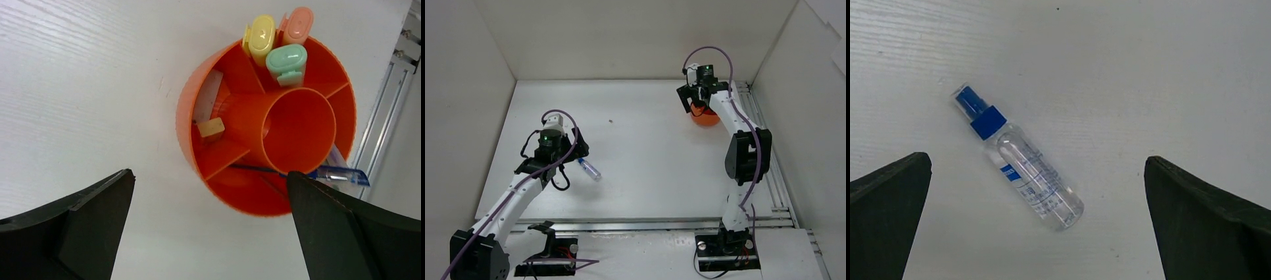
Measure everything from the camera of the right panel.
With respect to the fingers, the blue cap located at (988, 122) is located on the left.
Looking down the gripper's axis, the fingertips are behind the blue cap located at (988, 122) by 7.8 cm.
